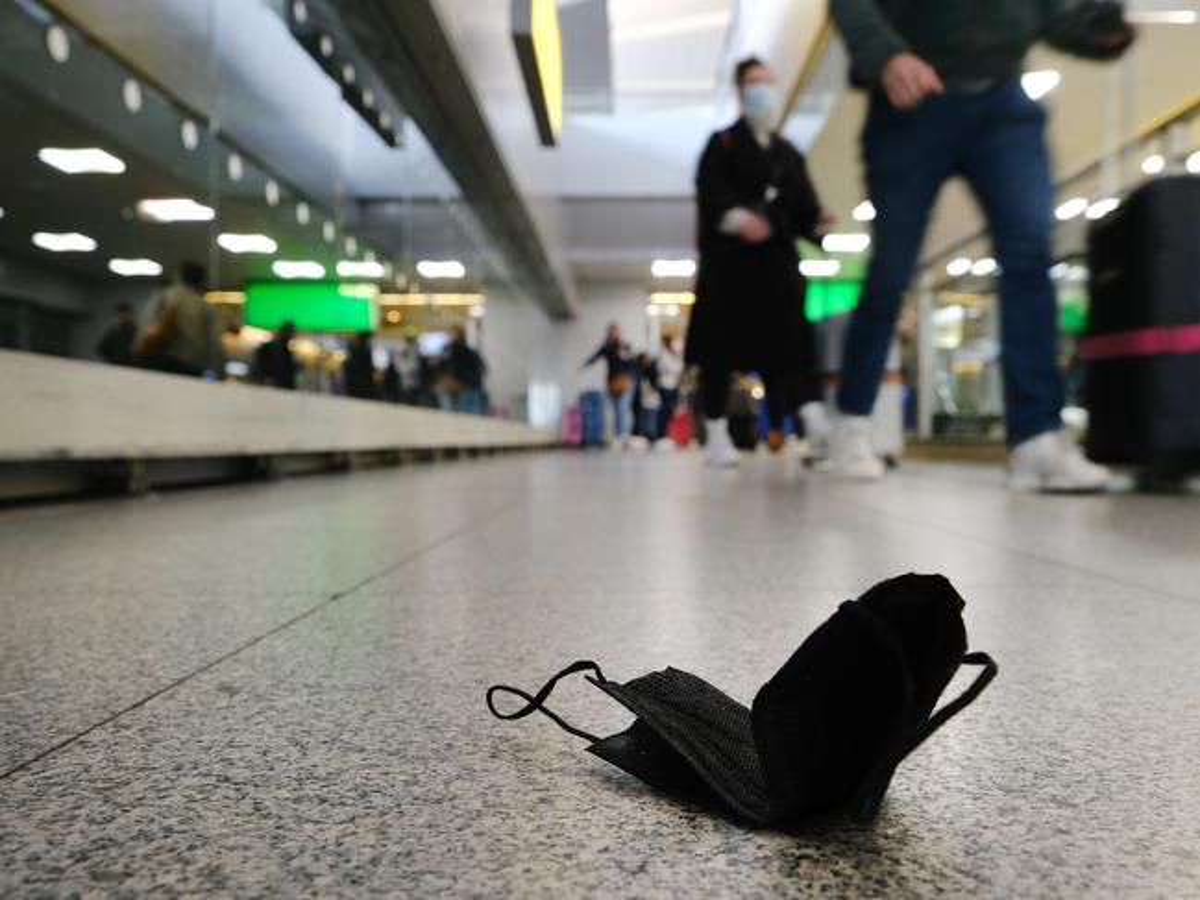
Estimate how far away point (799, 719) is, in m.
0.524
